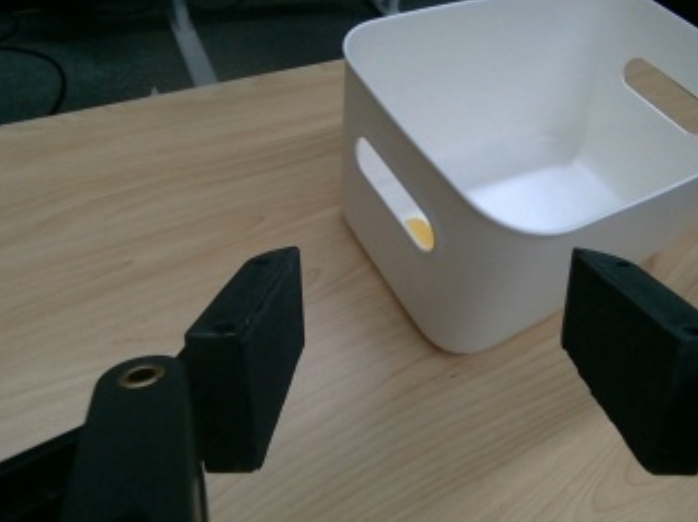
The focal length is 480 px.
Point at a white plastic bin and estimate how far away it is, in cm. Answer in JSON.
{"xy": [519, 161], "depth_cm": 44.8}
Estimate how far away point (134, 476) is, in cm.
5.1
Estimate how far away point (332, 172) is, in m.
0.416
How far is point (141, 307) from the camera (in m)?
0.320
